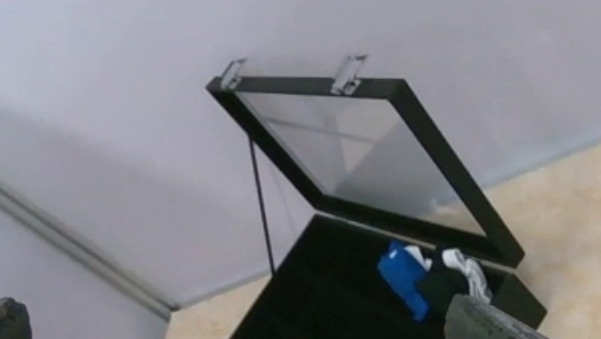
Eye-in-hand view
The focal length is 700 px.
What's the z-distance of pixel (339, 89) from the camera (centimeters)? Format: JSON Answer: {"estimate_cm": 63.6}
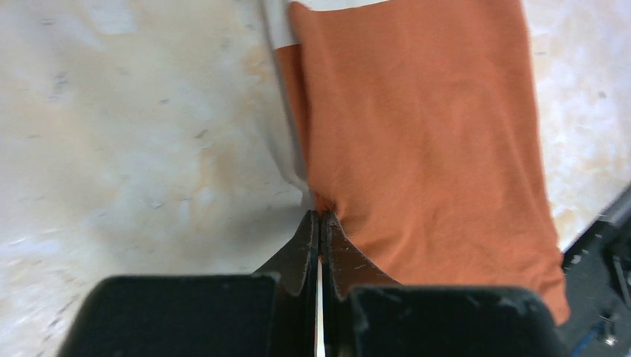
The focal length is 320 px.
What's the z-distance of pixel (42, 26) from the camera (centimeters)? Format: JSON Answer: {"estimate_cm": 10.9}
